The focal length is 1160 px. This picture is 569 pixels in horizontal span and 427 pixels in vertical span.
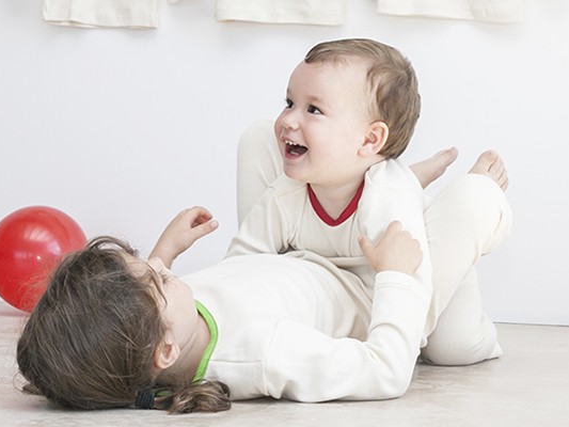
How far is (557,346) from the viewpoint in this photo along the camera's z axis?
2.31m

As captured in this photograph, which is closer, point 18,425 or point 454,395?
point 18,425

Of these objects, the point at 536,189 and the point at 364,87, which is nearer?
the point at 364,87

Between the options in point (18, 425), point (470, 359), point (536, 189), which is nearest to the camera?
point (18, 425)

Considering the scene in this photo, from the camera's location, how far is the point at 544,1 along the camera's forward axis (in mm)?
2666

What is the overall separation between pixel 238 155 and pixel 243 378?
665 millimetres

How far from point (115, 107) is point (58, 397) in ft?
5.07

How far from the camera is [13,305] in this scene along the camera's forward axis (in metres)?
2.71

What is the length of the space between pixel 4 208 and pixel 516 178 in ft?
4.29

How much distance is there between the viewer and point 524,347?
2.28m

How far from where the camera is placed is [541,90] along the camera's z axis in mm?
2680

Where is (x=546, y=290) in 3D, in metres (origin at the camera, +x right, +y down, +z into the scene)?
(0.61, 0.18, 2.72)

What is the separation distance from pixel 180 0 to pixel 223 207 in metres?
0.52

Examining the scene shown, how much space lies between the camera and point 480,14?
2.66m

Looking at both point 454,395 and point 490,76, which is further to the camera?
point 490,76

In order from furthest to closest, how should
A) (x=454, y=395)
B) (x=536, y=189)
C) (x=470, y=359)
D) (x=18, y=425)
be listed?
1. (x=536, y=189)
2. (x=470, y=359)
3. (x=454, y=395)
4. (x=18, y=425)

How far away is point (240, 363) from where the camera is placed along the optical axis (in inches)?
59.4

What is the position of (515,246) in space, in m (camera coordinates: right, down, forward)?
(0.54, 0.08, 2.72)

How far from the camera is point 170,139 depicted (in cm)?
289

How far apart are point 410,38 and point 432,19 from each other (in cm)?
7

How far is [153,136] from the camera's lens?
9.52 ft

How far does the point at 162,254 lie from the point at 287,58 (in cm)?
101

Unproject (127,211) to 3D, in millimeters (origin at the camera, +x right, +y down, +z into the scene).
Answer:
(-399, -4, 2927)
